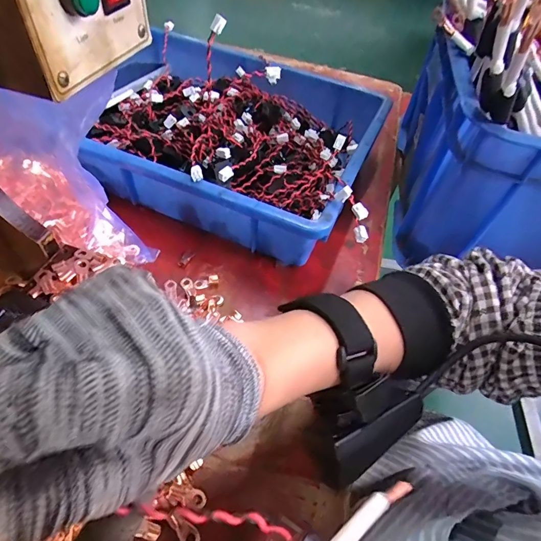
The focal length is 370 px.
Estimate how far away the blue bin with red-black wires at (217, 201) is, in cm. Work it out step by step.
Opposite edges: (114, 86), (353, 183)
Actual size: about 32.8 cm
Size in the image = sqrt((353 - 114)^2 + (183 - 86)^2) = 258 px
Distance from the camera = focal length * actual size / size in the image = 370 * 32.8 / 258 = 47.0 cm
